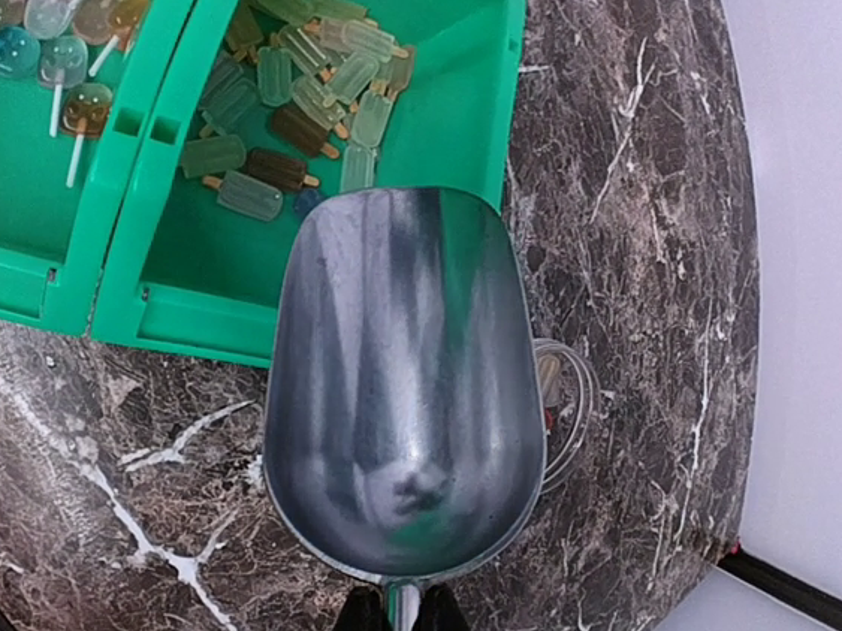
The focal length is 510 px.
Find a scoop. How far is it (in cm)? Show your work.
Location: (403, 455)
Edge pixels: (265, 435), (543, 435)
Span in pixels = 543 − 265 = 278 px
Physical span ≈ 5.5 cm
Depth = focal length × physical span / span in pixels = 510 × 5.5 / 278 = 10.1 cm
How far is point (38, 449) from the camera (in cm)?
19.5
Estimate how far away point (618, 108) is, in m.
0.32
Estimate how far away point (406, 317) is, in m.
0.10
